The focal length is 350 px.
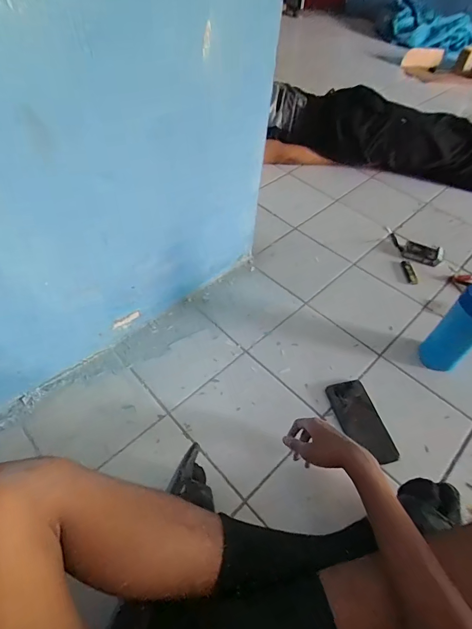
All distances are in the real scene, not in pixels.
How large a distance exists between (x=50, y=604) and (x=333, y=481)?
39.7 centimetres

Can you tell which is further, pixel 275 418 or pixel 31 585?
pixel 275 418

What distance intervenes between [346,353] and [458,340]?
20.0 centimetres

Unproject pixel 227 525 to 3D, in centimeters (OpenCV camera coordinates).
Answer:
(-1.1, 28.6, 46.9)

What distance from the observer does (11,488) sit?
0.357 meters

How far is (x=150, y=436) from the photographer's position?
61.6 cm

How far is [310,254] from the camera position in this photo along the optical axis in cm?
94.5

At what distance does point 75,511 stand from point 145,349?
0.401 m

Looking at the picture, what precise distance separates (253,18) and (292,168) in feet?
2.227

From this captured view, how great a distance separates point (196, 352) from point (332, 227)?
691mm

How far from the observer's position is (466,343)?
24.63 inches

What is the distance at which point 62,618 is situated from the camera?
0.330 metres

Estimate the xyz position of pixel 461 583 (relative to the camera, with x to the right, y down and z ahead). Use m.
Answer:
(0.283, 0.338, 0.435)

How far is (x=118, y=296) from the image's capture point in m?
0.682

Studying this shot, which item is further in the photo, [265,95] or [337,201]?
[337,201]

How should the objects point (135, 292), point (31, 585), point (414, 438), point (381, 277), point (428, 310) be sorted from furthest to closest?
point (381, 277) > point (428, 310) > point (135, 292) > point (414, 438) > point (31, 585)

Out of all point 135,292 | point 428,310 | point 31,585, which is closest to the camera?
point 31,585

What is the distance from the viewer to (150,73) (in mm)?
532

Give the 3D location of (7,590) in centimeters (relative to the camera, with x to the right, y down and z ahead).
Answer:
(-20.2, 24.5, 30.7)

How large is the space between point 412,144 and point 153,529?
117.4cm

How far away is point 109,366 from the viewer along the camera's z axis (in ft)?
2.317

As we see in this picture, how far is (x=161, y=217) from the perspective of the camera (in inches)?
26.23

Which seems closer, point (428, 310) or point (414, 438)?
point (414, 438)
